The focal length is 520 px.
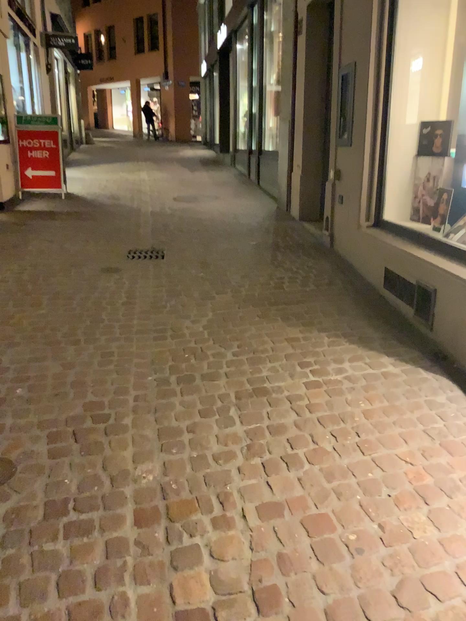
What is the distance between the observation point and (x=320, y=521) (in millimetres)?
1729

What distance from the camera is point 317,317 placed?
132 inches

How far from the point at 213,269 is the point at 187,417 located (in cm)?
222

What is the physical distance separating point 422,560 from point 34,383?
1.90 meters

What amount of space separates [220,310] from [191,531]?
6.39 ft

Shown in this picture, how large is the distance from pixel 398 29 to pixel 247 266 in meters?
2.12

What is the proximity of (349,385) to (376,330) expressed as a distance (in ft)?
2.37

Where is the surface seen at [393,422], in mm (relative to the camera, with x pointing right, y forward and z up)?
(696, 2238, -511)

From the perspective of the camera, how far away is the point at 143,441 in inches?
85.1

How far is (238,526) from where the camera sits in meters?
1.73

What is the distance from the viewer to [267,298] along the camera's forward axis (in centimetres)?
372

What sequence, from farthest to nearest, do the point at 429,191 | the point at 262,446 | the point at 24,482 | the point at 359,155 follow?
the point at 359,155
the point at 429,191
the point at 262,446
the point at 24,482

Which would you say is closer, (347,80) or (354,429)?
(354,429)

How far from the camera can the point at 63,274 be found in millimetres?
4250

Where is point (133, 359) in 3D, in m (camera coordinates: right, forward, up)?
(-0.54, 2.86, -0.31)

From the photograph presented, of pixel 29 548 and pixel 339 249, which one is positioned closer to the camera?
pixel 29 548

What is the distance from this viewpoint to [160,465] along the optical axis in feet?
6.62

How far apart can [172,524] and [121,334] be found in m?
1.59

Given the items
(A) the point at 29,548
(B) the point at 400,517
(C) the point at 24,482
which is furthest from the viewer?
(C) the point at 24,482

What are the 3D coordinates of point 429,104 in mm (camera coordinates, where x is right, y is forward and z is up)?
(1515, 3977, 1530)

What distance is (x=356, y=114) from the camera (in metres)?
4.20

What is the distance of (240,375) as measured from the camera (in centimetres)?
267
